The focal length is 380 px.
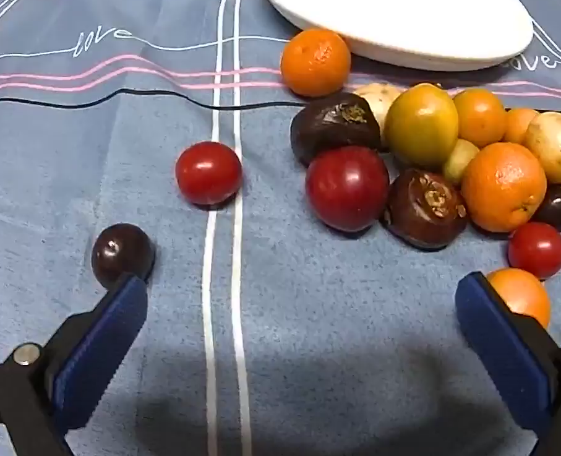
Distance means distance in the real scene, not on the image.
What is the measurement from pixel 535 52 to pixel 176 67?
311 millimetres

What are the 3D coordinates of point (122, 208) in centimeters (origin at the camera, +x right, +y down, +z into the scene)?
(-8.3, -0.8, 18.8)

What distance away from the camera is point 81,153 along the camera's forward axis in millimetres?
208

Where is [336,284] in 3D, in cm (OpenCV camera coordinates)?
(2.5, 2.6, 16.9)

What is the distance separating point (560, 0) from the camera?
317 mm

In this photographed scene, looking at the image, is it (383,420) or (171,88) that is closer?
(383,420)

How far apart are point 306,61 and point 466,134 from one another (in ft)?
0.339

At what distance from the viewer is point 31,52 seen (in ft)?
0.874

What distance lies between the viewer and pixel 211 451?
0.131 meters

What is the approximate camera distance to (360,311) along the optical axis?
0.161 meters

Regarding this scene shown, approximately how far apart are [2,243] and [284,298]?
0.159 metres

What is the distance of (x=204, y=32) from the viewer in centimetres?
27.1

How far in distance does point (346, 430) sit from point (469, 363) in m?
0.060

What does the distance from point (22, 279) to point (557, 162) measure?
281 mm

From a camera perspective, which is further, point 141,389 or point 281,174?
point 281,174

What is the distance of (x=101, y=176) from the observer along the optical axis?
0.651ft

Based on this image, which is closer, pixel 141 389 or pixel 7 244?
pixel 141 389

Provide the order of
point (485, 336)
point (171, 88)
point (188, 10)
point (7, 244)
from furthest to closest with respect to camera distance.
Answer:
point (188, 10)
point (171, 88)
point (7, 244)
point (485, 336)

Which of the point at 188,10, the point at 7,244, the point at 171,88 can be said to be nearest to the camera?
the point at 7,244

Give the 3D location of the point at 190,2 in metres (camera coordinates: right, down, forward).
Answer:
(-0.085, -0.201, 0.295)

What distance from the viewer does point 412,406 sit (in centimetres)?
13.8

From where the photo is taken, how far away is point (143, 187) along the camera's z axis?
19.5 cm

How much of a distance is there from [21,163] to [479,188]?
266 mm
